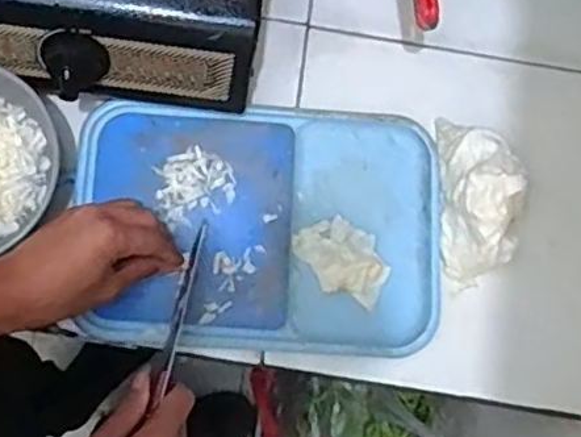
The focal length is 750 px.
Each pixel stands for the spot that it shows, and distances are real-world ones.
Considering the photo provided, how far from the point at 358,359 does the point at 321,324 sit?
0.140ft

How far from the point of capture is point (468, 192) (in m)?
0.613

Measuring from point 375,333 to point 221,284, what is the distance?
13.3 cm

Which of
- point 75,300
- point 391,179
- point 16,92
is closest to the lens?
point 75,300

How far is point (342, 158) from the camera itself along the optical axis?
2.181ft

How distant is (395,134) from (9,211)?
33.1cm

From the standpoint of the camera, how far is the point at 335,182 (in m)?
0.662

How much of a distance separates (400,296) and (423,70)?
20.3cm

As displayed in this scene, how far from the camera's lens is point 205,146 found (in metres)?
0.626

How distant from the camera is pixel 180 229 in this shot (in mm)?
617

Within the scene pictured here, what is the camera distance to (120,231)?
53.4 centimetres

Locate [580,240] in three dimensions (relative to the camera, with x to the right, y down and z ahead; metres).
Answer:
(0.251, 0.016, 0.689)

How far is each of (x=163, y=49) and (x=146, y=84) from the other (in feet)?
0.138

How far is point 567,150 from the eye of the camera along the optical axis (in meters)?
0.692

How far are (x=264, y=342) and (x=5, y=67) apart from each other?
30.5cm

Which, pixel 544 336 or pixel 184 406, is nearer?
pixel 184 406

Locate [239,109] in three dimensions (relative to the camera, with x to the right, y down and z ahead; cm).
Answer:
(-4.3, -9.3, 63.4)

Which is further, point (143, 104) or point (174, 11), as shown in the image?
point (143, 104)

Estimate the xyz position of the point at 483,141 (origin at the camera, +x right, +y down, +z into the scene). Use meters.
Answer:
(0.157, -0.065, 0.632)

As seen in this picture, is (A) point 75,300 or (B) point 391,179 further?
(B) point 391,179

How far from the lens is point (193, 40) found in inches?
22.05

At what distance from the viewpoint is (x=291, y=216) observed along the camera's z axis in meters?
0.631

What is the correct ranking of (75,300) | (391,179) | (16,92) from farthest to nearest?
1. (391,179)
2. (16,92)
3. (75,300)
